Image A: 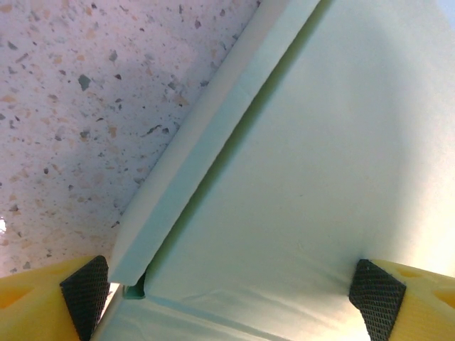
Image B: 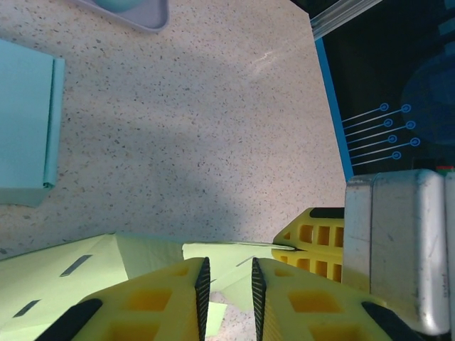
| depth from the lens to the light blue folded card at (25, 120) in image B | 18.3cm |
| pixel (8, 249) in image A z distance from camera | 8.7cm |
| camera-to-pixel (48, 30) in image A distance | 7.8cm |
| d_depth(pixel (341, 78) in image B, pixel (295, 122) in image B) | 16.6cm |
